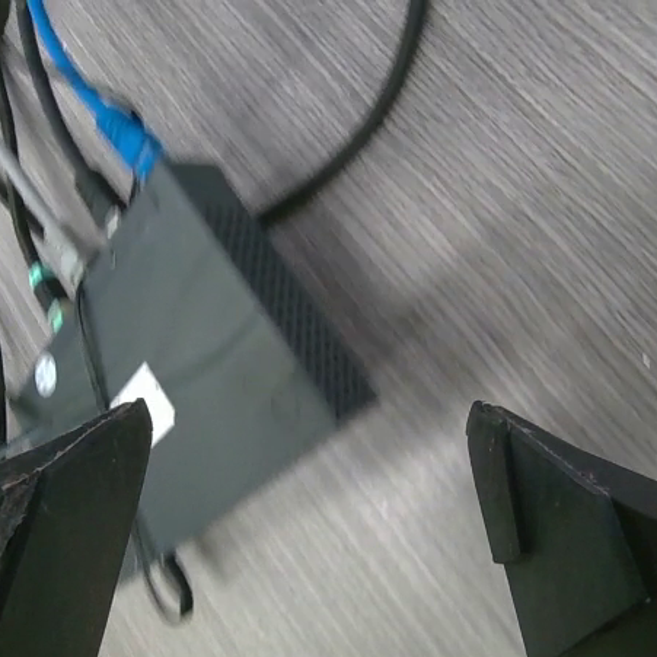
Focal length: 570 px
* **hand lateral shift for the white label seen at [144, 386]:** left 6.0 centimetres
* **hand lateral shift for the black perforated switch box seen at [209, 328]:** left 3.3 centimetres
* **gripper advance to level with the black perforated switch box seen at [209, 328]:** 3.9 centimetres
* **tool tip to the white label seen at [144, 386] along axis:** 3.8 centimetres
